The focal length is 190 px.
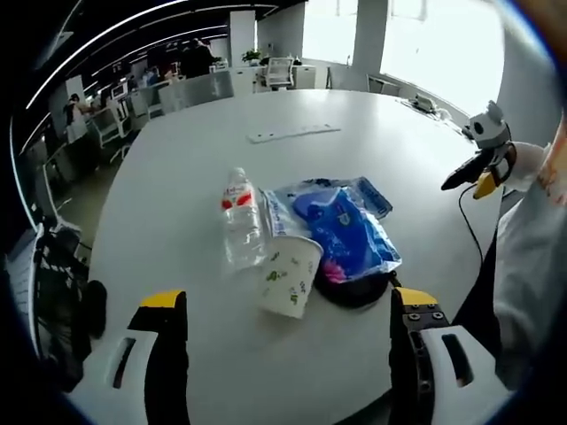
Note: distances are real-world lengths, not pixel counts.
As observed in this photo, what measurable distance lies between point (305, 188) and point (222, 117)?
0.51 meters

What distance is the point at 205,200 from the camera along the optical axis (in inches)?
12.80

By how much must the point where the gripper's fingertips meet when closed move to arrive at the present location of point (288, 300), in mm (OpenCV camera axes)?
(2, 36, 41)

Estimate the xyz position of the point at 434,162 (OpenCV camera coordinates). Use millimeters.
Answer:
(493, -163, 478)

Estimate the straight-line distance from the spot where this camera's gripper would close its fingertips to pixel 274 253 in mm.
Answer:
71

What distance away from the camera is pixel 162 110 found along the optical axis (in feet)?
2.46

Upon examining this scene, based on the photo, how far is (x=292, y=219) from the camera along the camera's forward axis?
29.4 centimetres

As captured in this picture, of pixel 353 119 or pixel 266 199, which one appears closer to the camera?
pixel 266 199

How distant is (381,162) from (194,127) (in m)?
0.62

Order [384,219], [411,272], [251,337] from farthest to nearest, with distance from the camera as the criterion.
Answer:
[384,219]
[411,272]
[251,337]

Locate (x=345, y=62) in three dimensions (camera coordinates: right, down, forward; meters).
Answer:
(1.004, -2.652, 2.464)

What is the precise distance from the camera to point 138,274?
0.21 metres

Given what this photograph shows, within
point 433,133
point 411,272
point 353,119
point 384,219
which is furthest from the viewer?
point 433,133

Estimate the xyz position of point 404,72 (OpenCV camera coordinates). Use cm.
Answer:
(160.1, -191.8, 168.0)

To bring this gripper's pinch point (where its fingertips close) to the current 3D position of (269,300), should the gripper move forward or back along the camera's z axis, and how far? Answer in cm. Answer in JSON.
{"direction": "forward", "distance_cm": 4.4}

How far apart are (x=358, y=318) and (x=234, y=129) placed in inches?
22.66

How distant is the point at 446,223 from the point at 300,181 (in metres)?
0.34

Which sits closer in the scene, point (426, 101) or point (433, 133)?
point (433, 133)

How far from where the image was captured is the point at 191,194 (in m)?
0.34

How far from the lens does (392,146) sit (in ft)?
1.68

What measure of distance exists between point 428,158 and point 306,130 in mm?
430

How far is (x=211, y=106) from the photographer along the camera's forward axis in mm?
744

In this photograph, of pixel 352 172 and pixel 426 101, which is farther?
pixel 426 101

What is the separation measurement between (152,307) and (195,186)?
32.3 centimetres

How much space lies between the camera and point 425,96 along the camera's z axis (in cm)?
155.6

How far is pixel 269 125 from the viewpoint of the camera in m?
0.55

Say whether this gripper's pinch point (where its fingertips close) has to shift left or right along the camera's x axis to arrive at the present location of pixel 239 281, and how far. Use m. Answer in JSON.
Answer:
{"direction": "left", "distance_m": 0.062}
